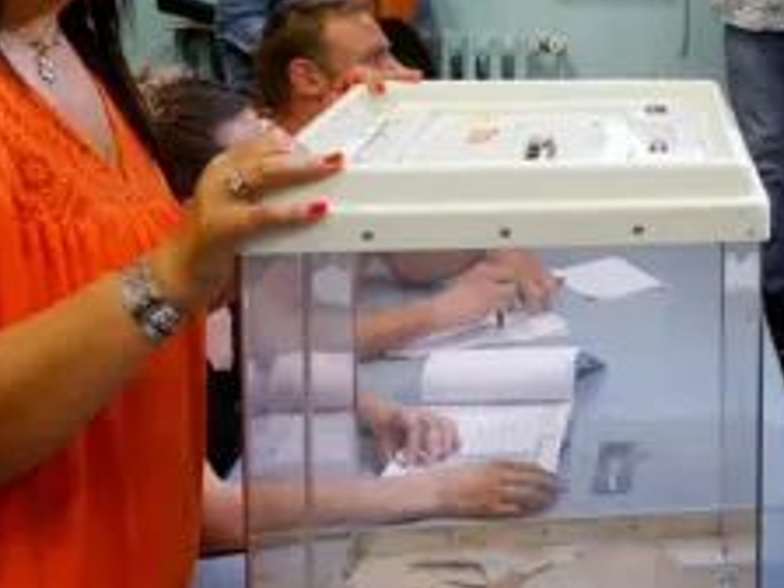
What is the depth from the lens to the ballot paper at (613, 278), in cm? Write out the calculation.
Edge pixels: (552, 271), (661, 286)
Physical span across the view: about 8.2 cm
Span in pixels = sqrt((661 - 552)^2 + (286 - 271)^2) = 110 px
Focal length: about 1580 px
Distance = focal length * physical span / span in pixels = 1580 * 8.2 / 110 = 117.8 cm
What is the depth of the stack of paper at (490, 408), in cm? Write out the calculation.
Edge pixels: (419, 393), (573, 393)
Physical span across the view: about 13.7 cm
Span in pixels = 573 - 419 = 154 px
Distance = focal length * physical span / span in pixels = 1580 * 13.7 / 154 = 140.6 cm
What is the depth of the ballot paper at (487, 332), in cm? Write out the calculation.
Edge pixels: (387, 352), (568, 331)
Physical span across the view: about 15.6 cm
Span in pixels = sqrt((568 - 387)^2 + (352 - 331)^2) = 182 px
Distance = focal length * physical span / span in pixels = 1580 * 15.6 / 182 = 135.4 cm
